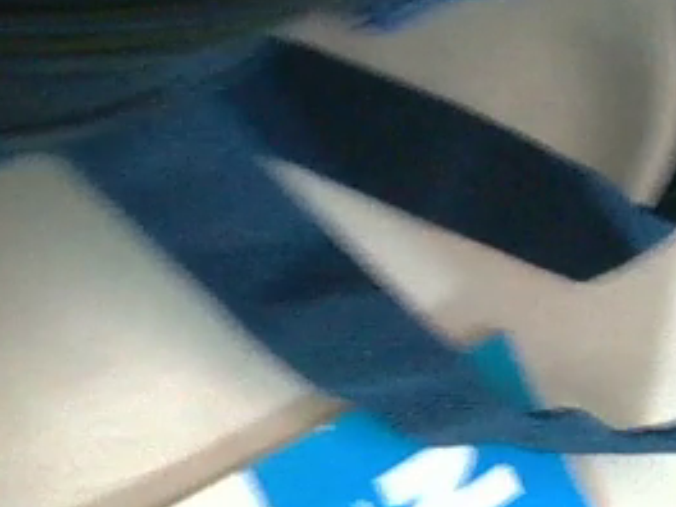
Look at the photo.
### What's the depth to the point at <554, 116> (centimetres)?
23 cm

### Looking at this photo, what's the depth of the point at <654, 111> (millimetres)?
240 mm

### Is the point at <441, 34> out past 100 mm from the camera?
yes

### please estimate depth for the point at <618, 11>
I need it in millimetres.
243 mm

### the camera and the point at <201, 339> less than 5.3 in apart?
no

